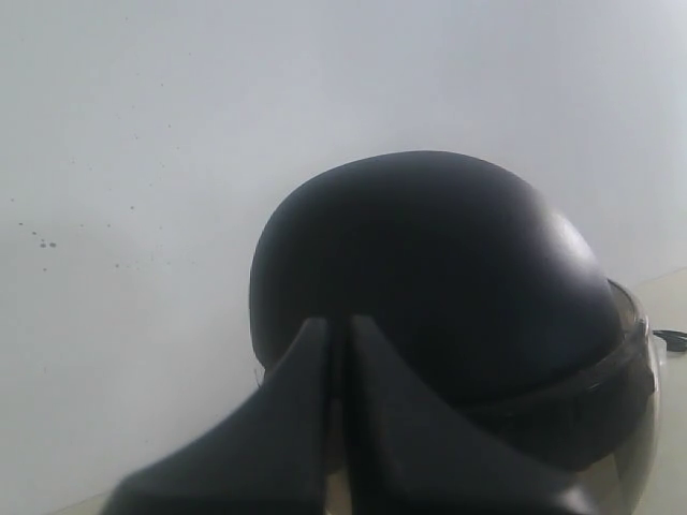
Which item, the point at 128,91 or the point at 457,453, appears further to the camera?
the point at 128,91

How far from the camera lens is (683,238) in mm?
1179

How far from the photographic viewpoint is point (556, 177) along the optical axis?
3.089 ft

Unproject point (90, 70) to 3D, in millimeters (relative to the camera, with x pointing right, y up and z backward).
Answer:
(-254, 166, -542)

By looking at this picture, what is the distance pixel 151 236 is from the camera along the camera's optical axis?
601mm

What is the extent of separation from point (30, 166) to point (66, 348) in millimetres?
196

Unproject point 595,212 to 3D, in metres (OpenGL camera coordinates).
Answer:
(0.483, 0.039, -1.013)

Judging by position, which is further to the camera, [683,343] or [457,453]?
[683,343]

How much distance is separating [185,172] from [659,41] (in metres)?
0.922

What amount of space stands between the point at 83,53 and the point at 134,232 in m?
0.190

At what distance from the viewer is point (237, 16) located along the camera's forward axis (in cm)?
60.5

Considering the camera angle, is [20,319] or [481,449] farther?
[20,319]

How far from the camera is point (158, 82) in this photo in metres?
0.576

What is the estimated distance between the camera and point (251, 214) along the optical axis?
0.656m

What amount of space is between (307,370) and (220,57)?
575 millimetres

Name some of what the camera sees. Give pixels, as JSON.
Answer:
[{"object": "helmet", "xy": [439, 267]}]

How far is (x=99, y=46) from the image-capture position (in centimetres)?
54.2

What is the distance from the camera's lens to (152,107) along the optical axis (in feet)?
1.894
